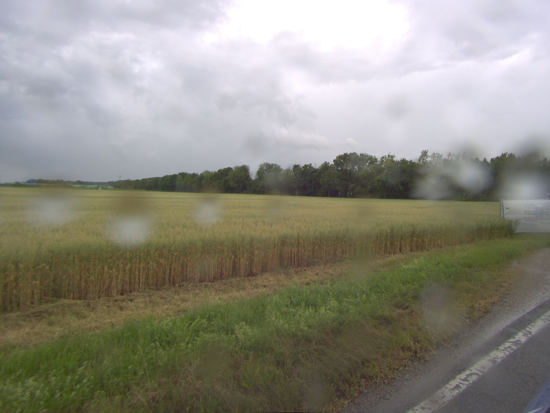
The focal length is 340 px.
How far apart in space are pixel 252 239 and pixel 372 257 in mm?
3943

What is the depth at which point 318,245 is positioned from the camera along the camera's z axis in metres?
9.30

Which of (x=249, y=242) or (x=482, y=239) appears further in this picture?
(x=482, y=239)

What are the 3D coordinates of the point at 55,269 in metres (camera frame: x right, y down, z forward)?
(-3.75, 1.04, 6.04)

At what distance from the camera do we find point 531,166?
73.5 meters

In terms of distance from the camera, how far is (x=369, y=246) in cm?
1035

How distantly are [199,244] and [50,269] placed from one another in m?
2.59

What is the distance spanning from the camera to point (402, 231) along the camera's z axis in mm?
11032

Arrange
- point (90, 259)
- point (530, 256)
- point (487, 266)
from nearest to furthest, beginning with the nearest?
point (90, 259) → point (487, 266) → point (530, 256)

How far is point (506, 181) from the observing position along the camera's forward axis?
7615 centimetres

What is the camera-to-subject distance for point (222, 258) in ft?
25.0

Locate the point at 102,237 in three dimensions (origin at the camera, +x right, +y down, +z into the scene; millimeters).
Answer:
(-3451, 608, 7024)

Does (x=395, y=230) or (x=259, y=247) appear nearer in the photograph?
(x=259, y=247)

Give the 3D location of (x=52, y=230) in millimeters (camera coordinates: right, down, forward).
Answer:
(-4930, 520, 7844)

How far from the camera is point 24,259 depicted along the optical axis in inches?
209

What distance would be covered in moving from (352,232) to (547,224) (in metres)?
14.4

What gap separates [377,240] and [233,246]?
488 cm

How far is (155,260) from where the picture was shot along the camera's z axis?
685cm

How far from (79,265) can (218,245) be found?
2.61 m

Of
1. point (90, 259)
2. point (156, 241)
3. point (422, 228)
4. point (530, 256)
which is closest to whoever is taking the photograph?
point (90, 259)

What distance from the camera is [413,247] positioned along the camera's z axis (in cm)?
1184

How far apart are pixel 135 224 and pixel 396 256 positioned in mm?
7255

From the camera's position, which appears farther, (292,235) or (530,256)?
(530,256)
